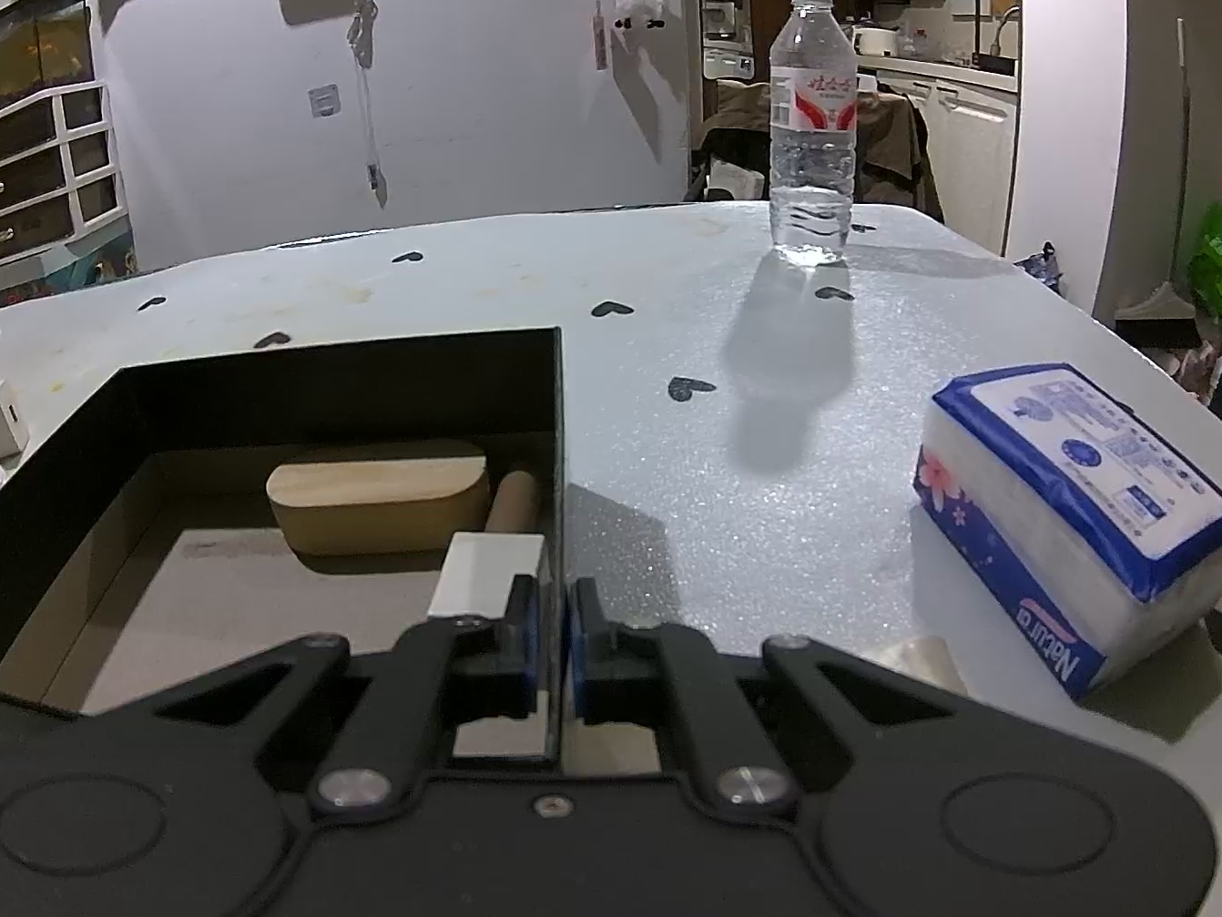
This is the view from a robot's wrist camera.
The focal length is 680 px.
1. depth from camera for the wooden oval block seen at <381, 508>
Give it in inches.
9.2 inches
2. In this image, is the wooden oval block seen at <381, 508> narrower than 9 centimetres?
Yes
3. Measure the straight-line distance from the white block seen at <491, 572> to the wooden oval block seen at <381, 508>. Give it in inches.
2.1 inches
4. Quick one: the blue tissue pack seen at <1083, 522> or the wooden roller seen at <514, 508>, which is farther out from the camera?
The wooden roller
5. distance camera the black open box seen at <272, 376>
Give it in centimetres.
25.5 centimetres
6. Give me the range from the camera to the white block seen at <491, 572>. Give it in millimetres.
204 millimetres
